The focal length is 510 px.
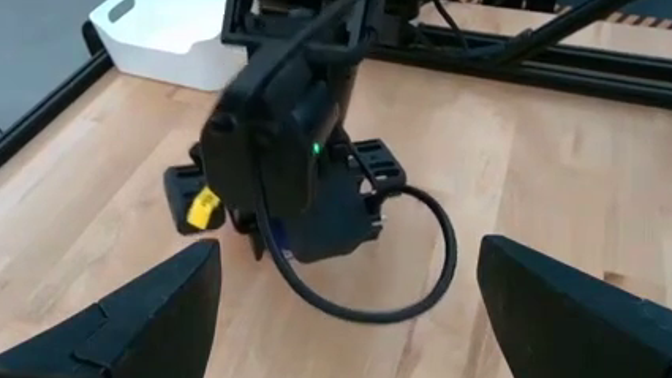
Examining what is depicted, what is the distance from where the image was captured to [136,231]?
0.497 m

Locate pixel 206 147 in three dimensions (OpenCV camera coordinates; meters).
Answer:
(-0.064, -0.020, 0.248)

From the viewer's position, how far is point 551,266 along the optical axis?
92 mm

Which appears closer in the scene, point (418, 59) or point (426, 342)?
point (426, 342)

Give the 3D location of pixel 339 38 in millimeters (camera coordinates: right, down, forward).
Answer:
(1, -77, 263)

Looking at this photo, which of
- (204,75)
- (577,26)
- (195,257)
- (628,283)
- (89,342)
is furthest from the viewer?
(204,75)

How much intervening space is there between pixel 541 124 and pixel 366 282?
28.9cm

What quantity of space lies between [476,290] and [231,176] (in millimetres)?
272

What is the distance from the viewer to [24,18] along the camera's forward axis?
248.6 cm

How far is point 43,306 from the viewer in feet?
1.450

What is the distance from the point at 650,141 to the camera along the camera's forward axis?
0.563 meters

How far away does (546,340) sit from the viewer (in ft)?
0.276

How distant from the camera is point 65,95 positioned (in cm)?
63.3

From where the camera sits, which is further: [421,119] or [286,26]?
[421,119]

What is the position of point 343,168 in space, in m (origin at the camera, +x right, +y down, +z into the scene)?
(0.005, -0.014, 0.340)

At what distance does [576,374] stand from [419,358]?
1.132 feet

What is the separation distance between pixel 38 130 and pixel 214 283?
2.014 ft

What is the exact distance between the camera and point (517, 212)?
1.644ft

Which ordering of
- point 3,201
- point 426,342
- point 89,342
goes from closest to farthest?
point 89,342 → point 426,342 → point 3,201

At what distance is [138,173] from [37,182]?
11.4 cm

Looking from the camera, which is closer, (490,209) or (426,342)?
(426,342)

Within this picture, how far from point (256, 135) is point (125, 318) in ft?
0.571

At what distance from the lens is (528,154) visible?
1.822 ft
